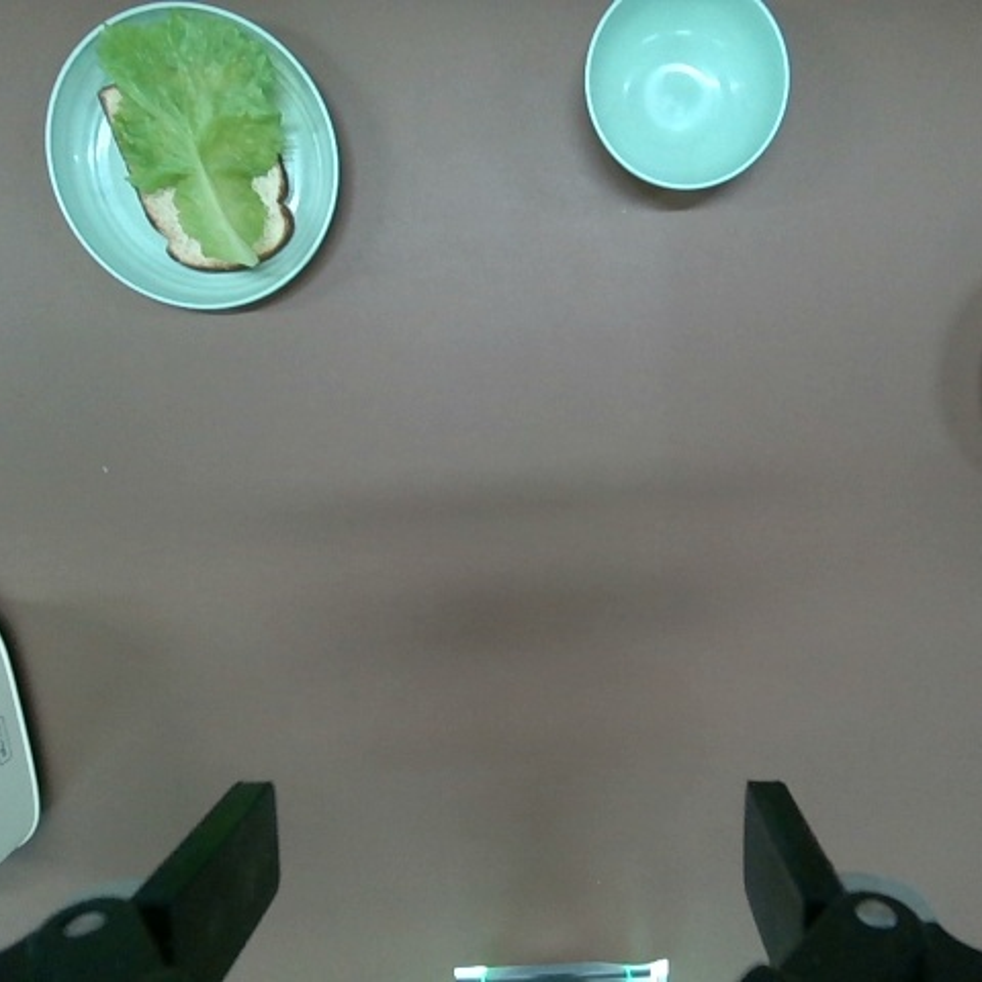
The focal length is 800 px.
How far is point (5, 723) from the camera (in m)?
0.63
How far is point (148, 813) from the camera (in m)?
0.68
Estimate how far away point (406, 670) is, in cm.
65.6
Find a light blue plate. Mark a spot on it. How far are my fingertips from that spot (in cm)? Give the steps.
Where the fingertips would meet: at (513, 799), depth ≈ 16.4 cm
Light blue plate: at (686, 76), depth ≈ 54.9 cm
Forward = object depth − fingertip depth = 54.9 − 16.4 = 38.5 cm
Right of the fingertips ≈ 9.6 cm
Down from the fingertips ≈ -35.7 cm
Straight-line distance = √(forward² + right² + down²) = √(38.5² + 9.6² + (-35.7)²) = 53.4 cm
